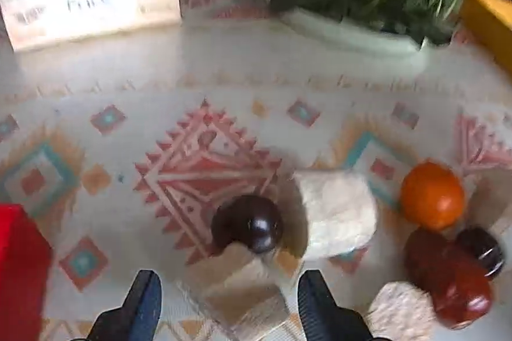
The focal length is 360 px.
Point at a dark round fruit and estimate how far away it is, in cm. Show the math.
Pixel: (248, 223)
Endpoints: (211, 220), (283, 227)
Span in pixels = sqrt((283 - 211)^2 + (227 - 220)^2) = 72 px
Real span: about 2.8 cm
Distance = focal length * real span / span in pixels = 360 * 2.8 / 72 = 14.0 cm
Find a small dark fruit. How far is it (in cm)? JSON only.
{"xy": [482, 251], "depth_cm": 12.5}
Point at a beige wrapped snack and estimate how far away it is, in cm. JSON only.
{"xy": [238, 294], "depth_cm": 10.5}
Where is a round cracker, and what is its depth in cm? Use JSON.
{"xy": [401, 315], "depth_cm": 11.4}
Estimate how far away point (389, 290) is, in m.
0.121
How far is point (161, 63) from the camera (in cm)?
23.0
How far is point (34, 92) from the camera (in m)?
0.210
